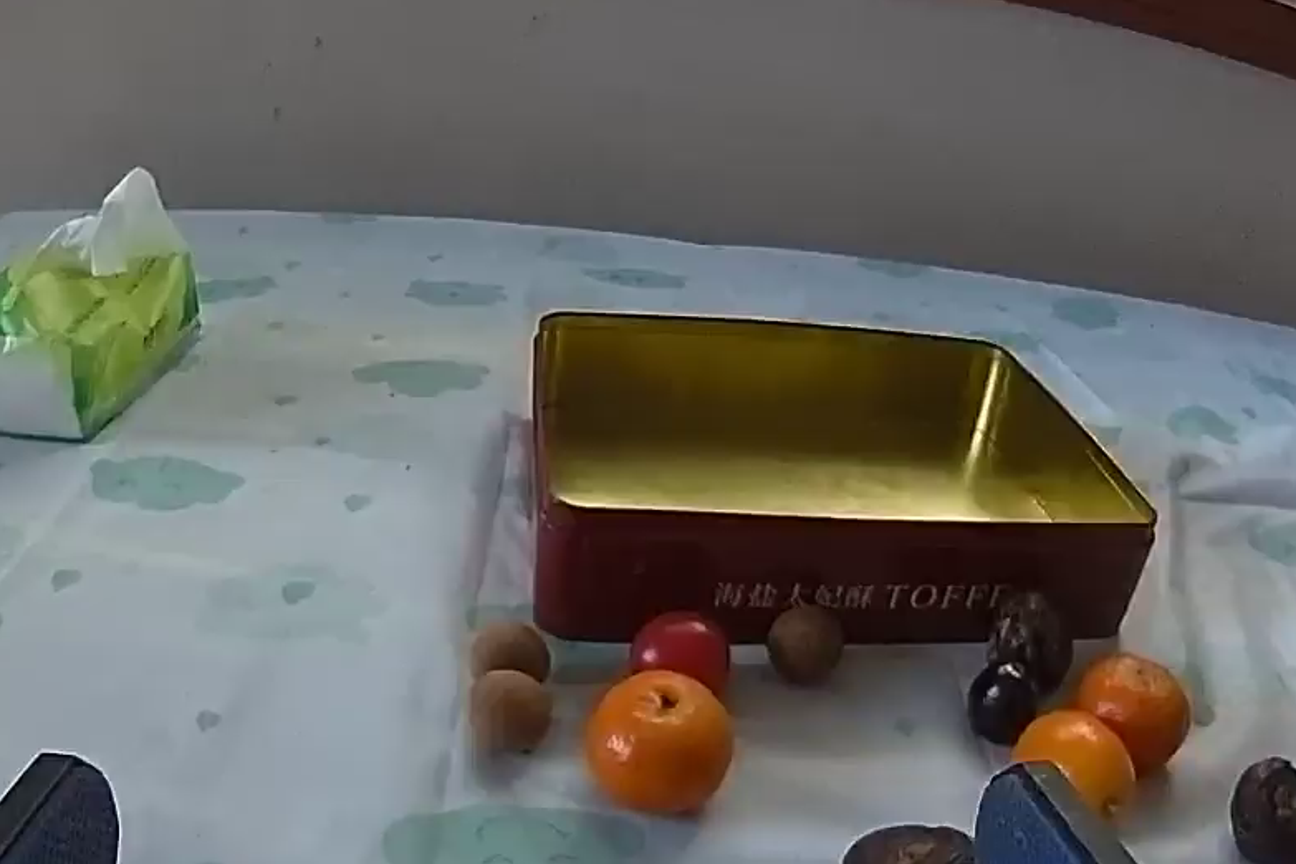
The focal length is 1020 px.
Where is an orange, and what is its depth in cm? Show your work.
Location: (664, 730)
Endpoints: (586, 742), (732, 742)
Size in the image = 732 - 586 = 146 px
Real size ≈ 4.0 cm
Depth = focal length × real size / size in the image = 1020 × 4.0 / 146 = 27.9 cm
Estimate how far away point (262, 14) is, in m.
0.81
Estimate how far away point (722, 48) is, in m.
0.79
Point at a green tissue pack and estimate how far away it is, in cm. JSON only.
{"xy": [93, 312], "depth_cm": 45.1}
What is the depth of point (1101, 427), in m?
0.51
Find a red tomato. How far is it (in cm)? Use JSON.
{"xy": [691, 648], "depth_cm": 30.8}
